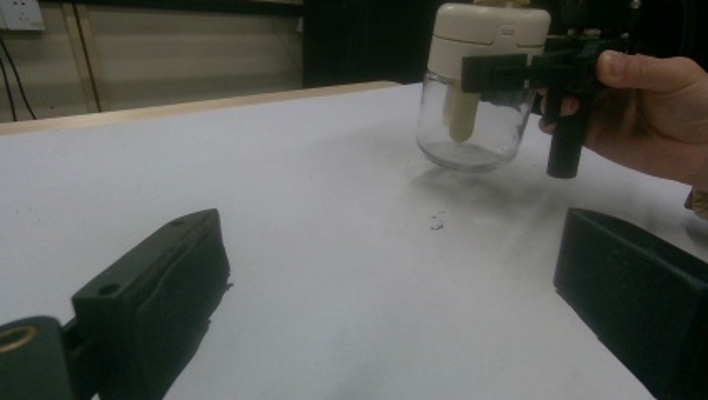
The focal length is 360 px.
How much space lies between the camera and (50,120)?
1.212 ft

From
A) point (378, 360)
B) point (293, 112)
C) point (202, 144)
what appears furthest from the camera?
point (293, 112)

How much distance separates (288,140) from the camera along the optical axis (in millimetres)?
376

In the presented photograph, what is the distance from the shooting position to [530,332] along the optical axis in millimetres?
198

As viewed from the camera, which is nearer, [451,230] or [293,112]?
[451,230]

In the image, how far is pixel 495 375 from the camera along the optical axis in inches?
6.74

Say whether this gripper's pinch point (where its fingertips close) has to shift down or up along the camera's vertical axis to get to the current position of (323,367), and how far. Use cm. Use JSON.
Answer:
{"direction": "down", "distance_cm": 6.8}

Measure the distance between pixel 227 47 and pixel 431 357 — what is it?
163.2cm

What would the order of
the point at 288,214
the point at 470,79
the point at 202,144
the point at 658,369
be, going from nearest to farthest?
the point at 658,369 → the point at 470,79 → the point at 288,214 → the point at 202,144

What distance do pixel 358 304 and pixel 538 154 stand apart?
34.9 centimetres

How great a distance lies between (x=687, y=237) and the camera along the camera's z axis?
1.029 ft

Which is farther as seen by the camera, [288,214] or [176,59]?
[176,59]

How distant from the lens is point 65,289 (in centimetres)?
18.2

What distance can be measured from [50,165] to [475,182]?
1.185 ft

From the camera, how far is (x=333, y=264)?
0.737ft

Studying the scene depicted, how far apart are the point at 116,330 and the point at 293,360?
0.123 m

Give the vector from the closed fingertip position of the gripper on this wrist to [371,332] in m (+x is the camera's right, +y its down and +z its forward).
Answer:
(-0.001, 0.060, 0.071)

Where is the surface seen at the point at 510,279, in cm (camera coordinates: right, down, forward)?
(10.1, 5.1, 23.5)

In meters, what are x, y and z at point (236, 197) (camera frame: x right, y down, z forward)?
(-0.089, -0.002, 0.275)

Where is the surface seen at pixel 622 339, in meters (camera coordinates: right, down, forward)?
(0.053, 0.028, 0.071)

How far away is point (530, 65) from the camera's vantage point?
23.1 centimetres

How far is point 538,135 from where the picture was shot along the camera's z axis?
0.508 meters

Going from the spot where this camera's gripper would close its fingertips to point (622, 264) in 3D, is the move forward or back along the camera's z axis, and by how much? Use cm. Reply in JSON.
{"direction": "back", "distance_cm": 4.2}

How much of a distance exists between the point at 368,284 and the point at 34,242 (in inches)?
7.67

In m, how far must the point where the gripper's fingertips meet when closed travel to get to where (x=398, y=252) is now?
0.135

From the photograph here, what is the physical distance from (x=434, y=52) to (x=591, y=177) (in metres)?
0.261

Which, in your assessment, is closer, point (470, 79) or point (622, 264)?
point (622, 264)
